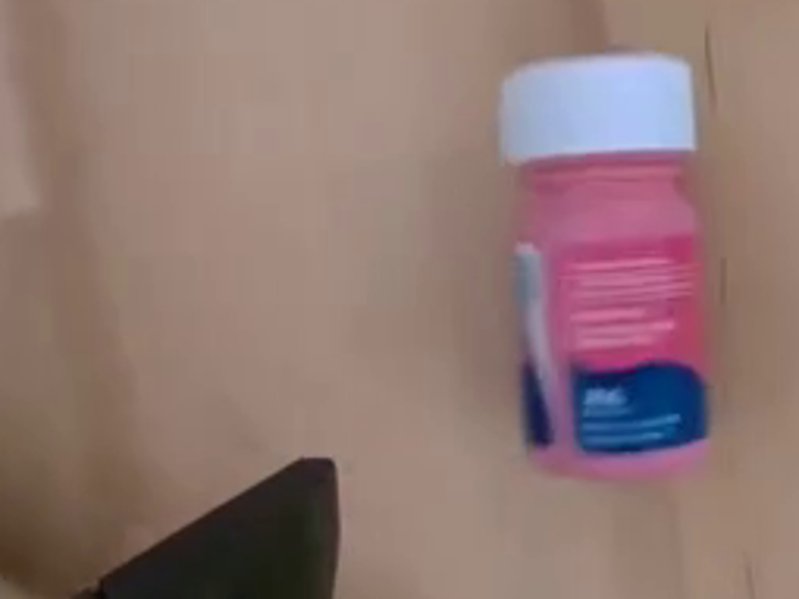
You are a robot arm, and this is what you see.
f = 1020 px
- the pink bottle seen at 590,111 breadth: 1.4 inches
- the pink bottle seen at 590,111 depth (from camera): 7.4 inches
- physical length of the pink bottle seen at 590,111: 3.1 inches
